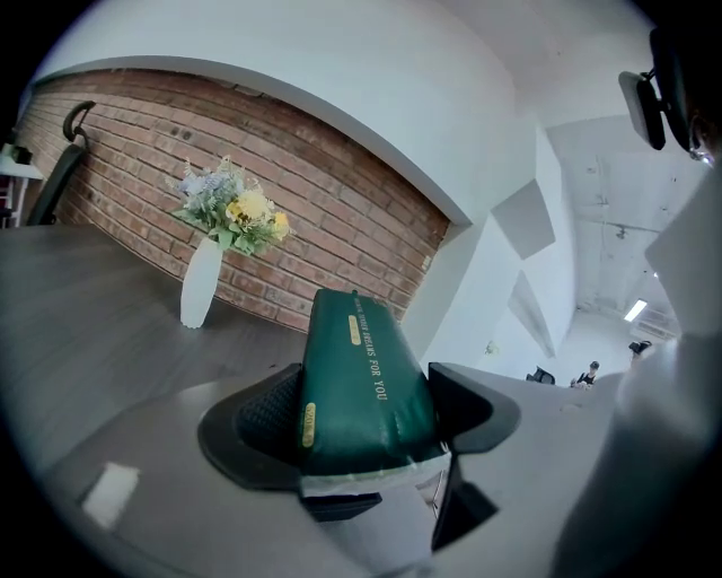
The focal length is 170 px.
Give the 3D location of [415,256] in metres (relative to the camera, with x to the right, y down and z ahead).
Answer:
(0.214, -0.116, 0.670)

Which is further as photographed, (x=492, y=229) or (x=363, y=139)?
(x=492, y=229)

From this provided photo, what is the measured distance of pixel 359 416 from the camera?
0.216 feet

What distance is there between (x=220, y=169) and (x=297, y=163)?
0.31 metres

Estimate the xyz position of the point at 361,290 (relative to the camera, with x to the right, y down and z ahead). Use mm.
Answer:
(-5, 20, 622)

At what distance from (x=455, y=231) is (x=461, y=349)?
487mm

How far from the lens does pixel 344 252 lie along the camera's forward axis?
568mm

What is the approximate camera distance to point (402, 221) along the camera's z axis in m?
0.61

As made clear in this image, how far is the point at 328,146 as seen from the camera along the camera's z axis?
0.46 metres

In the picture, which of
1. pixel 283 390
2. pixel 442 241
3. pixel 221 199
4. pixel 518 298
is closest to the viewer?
pixel 283 390

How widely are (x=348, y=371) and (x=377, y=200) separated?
0.59 m

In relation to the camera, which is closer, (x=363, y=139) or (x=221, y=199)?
(x=221, y=199)

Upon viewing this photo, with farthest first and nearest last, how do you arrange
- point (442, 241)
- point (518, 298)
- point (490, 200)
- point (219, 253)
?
1. point (518, 298)
2. point (442, 241)
3. point (490, 200)
4. point (219, 253)

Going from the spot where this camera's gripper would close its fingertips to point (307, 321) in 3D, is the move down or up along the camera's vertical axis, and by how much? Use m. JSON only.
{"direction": "down", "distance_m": 0.073}

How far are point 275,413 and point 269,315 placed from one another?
0.54 metres

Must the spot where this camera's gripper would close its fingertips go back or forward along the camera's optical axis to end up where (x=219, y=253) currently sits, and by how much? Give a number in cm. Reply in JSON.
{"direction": "forward", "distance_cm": 18.0}

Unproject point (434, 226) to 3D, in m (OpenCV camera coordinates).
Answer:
(0.304, -0.250, 0.669)

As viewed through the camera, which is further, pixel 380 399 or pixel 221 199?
pixel 221 199

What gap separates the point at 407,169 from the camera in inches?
19.04

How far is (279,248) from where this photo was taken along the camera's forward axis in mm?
494

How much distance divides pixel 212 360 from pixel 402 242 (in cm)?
66.3

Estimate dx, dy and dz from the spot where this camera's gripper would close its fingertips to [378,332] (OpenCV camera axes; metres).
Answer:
(0.002, -0.022, 0.000)

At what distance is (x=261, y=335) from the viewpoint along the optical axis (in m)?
0.42

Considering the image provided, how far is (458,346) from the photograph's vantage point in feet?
1.98

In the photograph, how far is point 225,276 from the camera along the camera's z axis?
17.72 inches

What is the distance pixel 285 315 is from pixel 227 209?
38.3 cm

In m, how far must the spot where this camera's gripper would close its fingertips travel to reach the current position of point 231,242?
0.33
